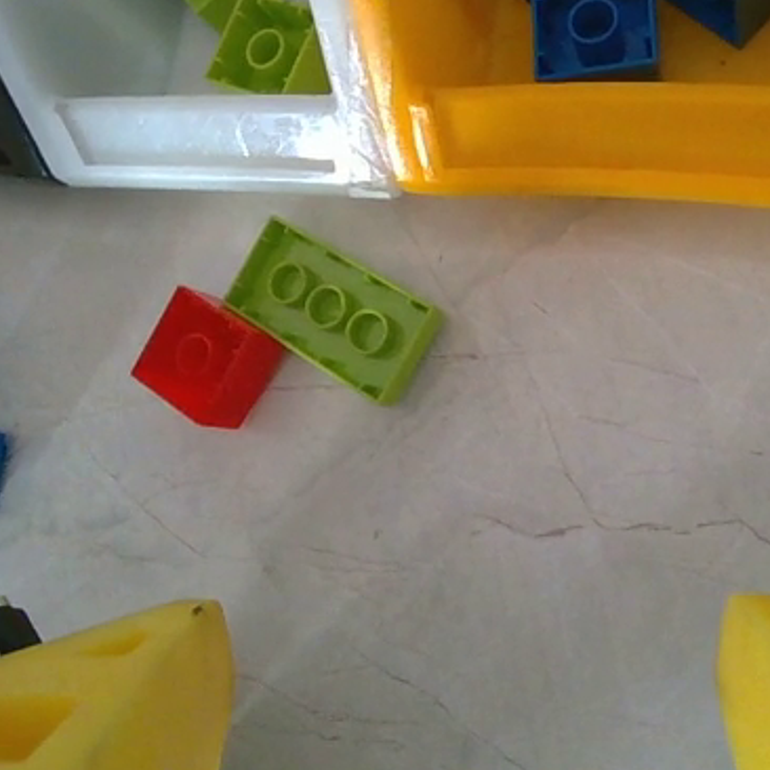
### If I tell someone standing where the camera is to look right of the long green lego located at (333, 308) to find the red lego located at (209, 358), is that correct advice?
(A) no
(B) yes
(A) no

### Which side of the red lego located at (209, 358), left or right in the image, would need padding to protect it from a sideways knock against the long green lego located at (333, 308)?
(A) right
(B) left
(A) right

### If the camera wanted to lean toward the orange-yellow container located at (636, 169), which way would it lean, right or left?
(A) left
(B) right
(B) right

